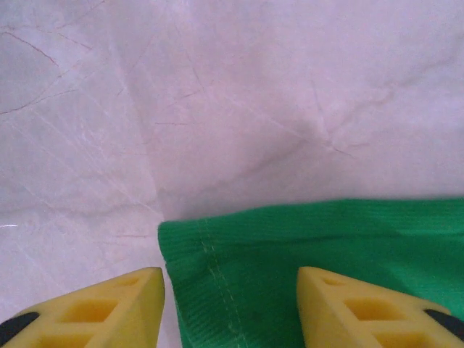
### Along the gripper's forward direction, how far do the fingertips have left to the green cloth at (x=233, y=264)? Answer in a sentence.
Along the gripper's pointing direction, the green cloth lies ahead of the fingertips by 8 mm.

### Compute the lateral displacement of the green cloth from the center of the fingertips. Answer in a sentence.
Lining my fingers up with the green cloth takes a sideways move of 1 mm right.

